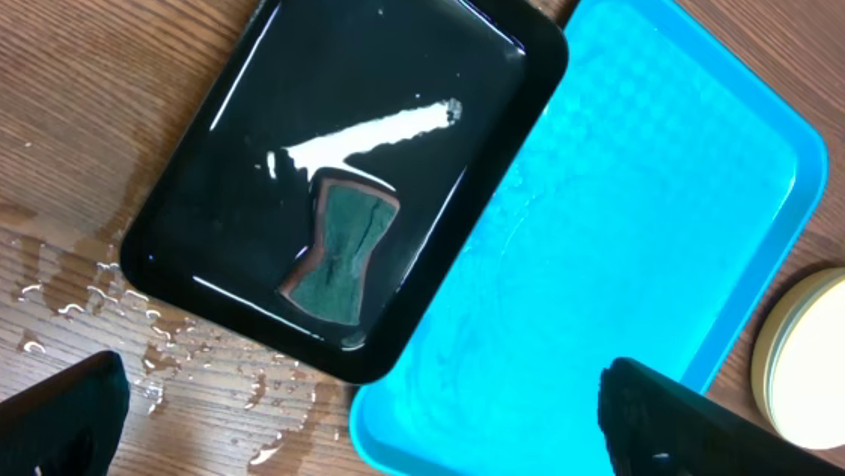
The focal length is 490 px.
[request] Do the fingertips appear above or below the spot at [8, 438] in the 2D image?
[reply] above
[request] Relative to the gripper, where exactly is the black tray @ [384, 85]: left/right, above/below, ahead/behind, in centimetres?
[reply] right 1.3 cm, then up 0.1 cm, then forward 25.9 cm
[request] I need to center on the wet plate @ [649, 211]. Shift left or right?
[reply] right
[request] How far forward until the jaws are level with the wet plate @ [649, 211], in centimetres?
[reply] 28.9 cm
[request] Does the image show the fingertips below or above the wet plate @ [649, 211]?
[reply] below
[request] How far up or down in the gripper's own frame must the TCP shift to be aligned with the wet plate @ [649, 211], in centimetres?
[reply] down 10.9 cm
